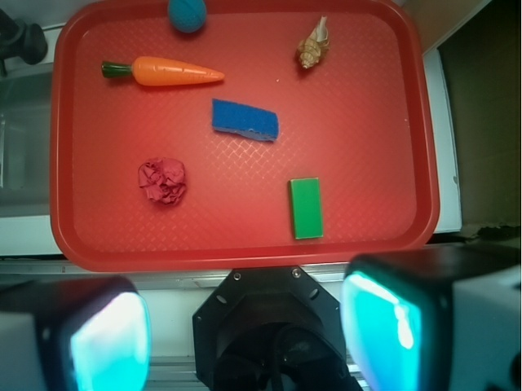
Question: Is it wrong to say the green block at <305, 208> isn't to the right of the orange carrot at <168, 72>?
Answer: yes

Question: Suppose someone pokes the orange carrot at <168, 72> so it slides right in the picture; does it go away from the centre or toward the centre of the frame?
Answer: toward the centre

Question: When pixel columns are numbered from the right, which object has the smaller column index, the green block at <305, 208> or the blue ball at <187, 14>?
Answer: the green block

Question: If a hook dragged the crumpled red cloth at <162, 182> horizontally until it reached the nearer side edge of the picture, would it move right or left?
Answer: left

